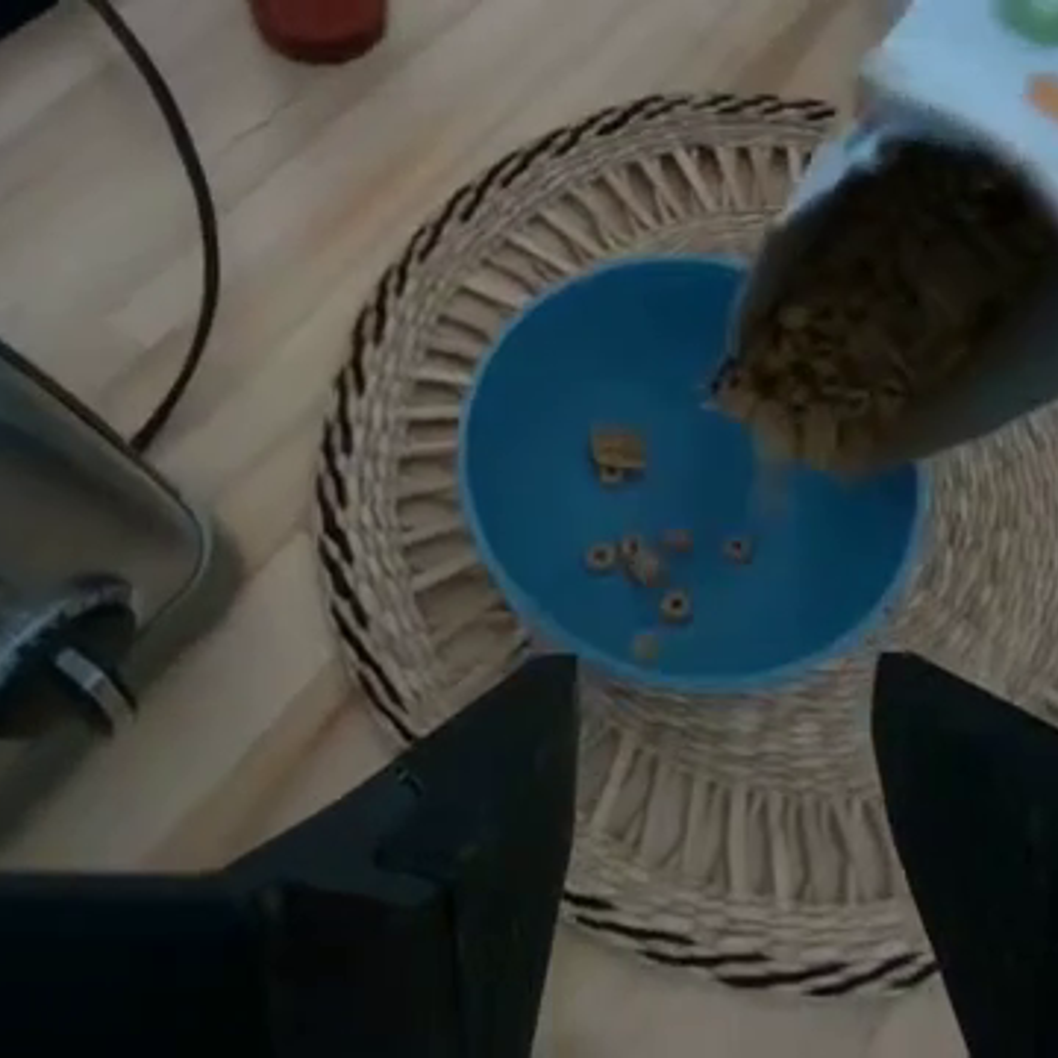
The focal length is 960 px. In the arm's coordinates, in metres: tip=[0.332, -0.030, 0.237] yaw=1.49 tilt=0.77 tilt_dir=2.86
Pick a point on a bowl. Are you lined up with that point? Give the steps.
Bowl: at (686, 536)
Going straight down, the gripper lands at: (554, 861)
Gap right in the image ≈ 0.043 m
Gap up in the image ≈ 0.117 m
Image right, in the arm's axes = (cos(yaw), sin(yaw)) = (cos(1.49), sin(1.49)) = (0.081, 0.997)
Image up, in the arm's axes = (-sin(yaw), cos(yaw)) = (-0.997, 0.081)
Move = gap right * image right + gap up * image up = 0.043 * (0.081, 0.997) + 0.117 * (-0.997, 0.081) = (-0.113, 0.052) m
New position = tip + move = (0.332, -0.030) + (-0.113, 0.052) = (0.219, 0.022) m
Distance to move = sqrt((-0.113)^2 + 0.052^2) = 0.124 m
Lined up (within 0.02 m)? 0.124 >= 0.02, so no
